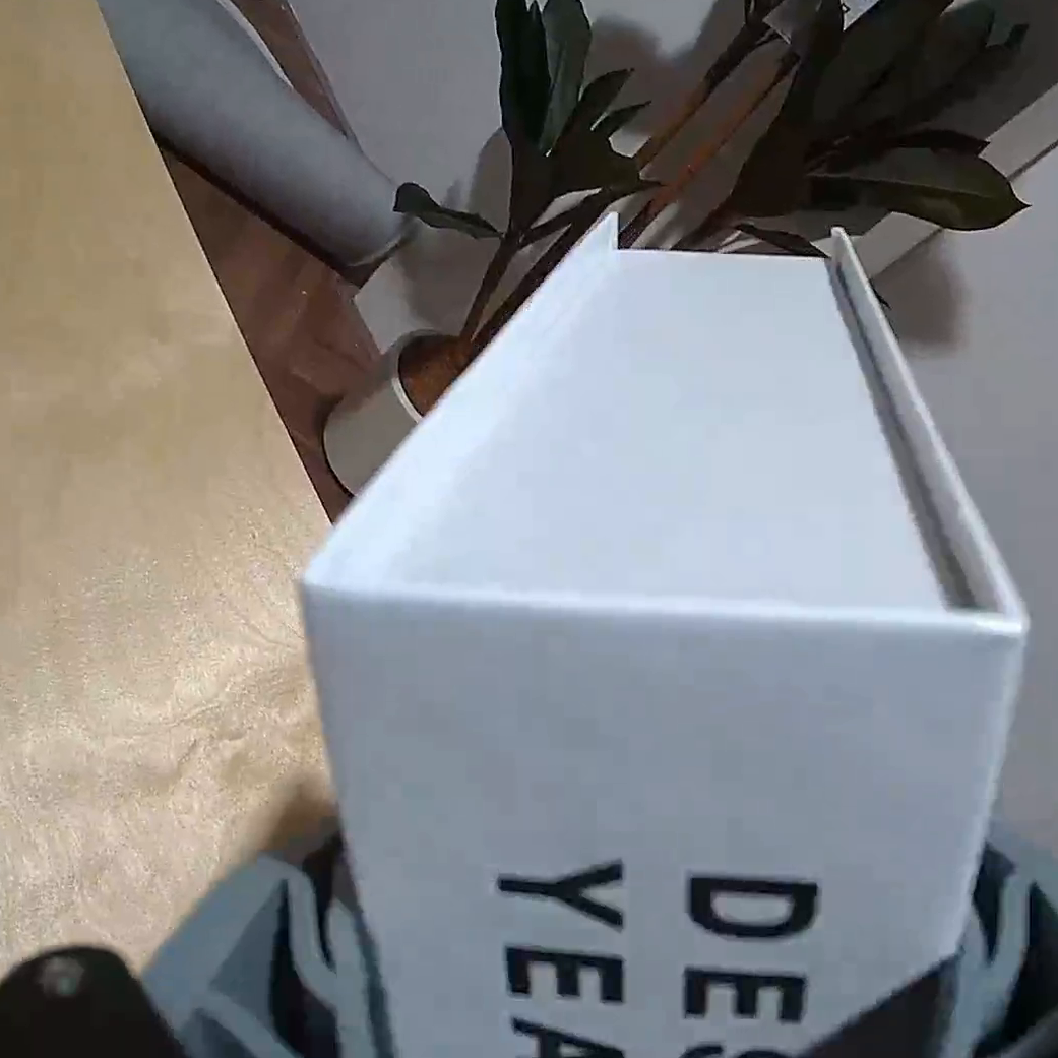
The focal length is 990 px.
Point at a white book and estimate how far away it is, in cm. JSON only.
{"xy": [671, 623], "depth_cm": 6.6}
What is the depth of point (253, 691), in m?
0.455
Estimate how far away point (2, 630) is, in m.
0.387
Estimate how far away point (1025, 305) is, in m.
1.285
